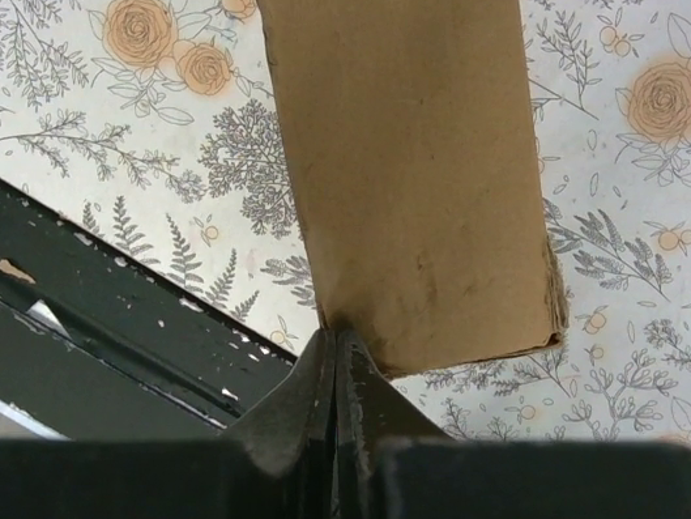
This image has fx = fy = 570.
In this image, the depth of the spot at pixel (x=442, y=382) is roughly 343mm.
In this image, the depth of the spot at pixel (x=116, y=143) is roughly 318mm.
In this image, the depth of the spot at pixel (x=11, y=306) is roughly 334mm.
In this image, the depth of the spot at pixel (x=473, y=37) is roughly 135mm.
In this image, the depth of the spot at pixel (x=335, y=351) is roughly 122mm.
